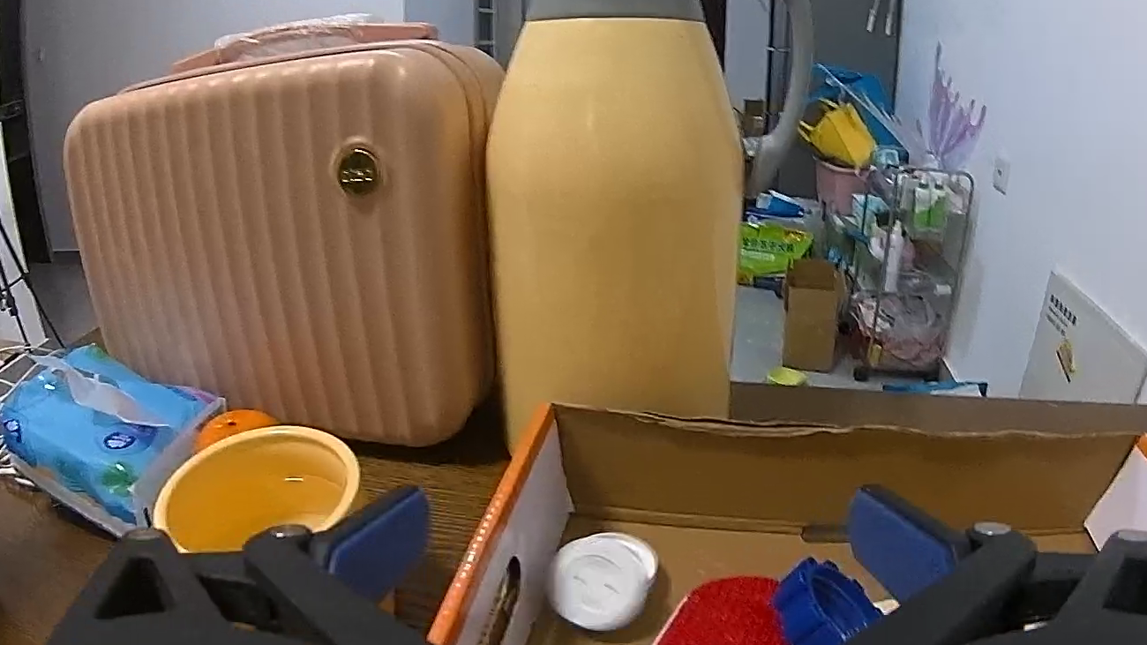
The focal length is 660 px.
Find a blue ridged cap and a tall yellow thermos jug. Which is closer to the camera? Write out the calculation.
Blue ridged cap: pixel (825, 601), depth ≈ 21.4 cm
Tall yellow thermos jug: pixel (612, 233), depth ≈ 31.2 cm
Depths: 21.4 < 31.2
Closer to the camera: blue ridged cap
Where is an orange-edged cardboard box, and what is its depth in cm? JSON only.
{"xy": [856, 455], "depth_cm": 30.8}
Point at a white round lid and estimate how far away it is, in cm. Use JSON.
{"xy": [601, 577], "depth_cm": 28.3}
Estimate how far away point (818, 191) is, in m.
2.664
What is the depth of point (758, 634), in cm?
21.6
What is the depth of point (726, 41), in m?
4.116
